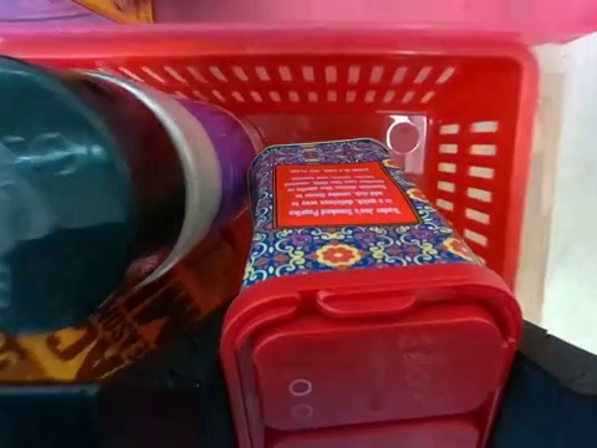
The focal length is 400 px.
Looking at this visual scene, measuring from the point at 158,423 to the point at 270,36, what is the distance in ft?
0.296

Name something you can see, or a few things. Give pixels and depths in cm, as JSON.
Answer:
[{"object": "red basket", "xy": [481, 137], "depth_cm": 12.1}, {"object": "small red-lidded spice tin", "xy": [345, 268], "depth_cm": 6.6}]

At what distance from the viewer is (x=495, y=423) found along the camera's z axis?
2.82 inches

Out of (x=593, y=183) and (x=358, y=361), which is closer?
(x=358, y=361)

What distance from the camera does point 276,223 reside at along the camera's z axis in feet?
0.262

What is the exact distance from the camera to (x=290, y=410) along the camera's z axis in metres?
0.064

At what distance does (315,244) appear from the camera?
72 millimetres

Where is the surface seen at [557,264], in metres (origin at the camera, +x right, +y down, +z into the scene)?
(0.112, 0.017, 0.167)

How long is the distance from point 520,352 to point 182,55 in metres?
0.103

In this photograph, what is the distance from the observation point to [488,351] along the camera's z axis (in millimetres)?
61

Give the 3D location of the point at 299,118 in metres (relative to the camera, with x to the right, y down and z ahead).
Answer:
(0.000, -0.042, 0.162)

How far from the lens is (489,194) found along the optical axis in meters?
0.119

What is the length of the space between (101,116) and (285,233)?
0.117 feet

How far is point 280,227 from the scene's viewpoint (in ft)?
0.258

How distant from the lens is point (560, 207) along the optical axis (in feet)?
0.532

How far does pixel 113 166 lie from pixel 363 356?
4.7 centimetres

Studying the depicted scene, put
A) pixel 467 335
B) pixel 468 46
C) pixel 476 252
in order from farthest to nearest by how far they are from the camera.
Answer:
pixel 476 252 > pixel 468 46 > pixel 467 335

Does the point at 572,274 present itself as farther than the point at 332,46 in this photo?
Yes
